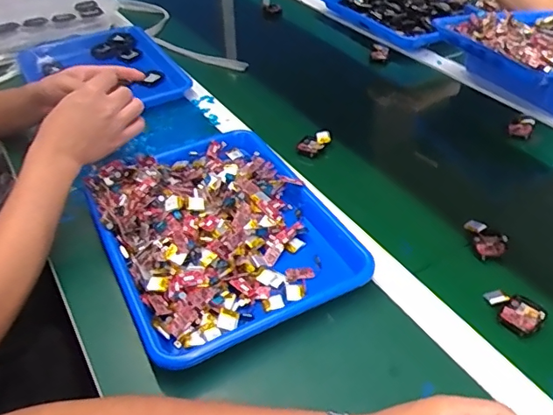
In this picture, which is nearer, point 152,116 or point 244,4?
point 152,116

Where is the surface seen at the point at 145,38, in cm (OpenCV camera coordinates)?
(-26.4, -34.2, 103.5)

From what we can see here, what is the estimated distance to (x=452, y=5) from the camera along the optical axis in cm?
102.4

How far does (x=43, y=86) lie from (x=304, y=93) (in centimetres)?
56.5

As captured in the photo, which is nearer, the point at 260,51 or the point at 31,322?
the point at 31,322

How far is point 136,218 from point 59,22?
26.67 inches

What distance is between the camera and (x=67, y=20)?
1.053 meters

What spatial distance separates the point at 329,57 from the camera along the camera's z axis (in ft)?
3.550

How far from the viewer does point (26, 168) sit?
1.799 feet

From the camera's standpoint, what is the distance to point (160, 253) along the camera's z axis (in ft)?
1.796

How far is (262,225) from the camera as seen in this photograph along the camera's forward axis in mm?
603

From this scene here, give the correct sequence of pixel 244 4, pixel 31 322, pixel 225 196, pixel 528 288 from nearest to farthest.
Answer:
pixel 528 288
pixel 225 196
pixel 31 322
pixel 244 4

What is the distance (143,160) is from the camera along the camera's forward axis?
65.5 cm

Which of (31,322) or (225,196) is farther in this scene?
(31,322)

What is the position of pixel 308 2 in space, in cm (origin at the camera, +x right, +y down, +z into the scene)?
(7.3, -47.1, 117.7)

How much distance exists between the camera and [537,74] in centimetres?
70.7

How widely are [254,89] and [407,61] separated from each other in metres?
0.354

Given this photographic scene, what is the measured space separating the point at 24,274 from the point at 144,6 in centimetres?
85.7

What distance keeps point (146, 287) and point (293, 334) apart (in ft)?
0.515

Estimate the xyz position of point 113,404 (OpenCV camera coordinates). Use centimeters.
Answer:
(-12.6, 15.2, 39.6)

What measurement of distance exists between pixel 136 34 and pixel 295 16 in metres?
0.366

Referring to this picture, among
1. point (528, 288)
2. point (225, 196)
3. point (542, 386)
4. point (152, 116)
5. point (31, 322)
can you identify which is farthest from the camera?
point (152, 116)

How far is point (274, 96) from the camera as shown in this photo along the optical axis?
1139mm
